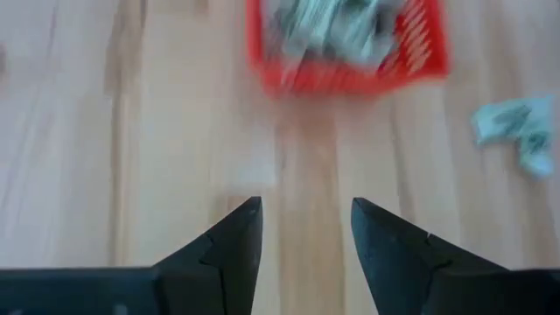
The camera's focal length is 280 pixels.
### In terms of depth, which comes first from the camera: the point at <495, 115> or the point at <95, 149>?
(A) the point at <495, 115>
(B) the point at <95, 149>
B

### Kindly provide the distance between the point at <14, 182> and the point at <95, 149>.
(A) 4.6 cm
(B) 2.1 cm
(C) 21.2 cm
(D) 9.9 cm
A

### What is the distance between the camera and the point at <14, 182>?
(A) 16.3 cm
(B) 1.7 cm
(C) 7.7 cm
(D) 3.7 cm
A

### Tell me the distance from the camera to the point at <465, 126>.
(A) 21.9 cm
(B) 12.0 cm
A

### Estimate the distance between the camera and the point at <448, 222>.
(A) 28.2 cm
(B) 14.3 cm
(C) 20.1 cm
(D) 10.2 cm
C

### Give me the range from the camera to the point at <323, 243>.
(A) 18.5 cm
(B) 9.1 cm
A

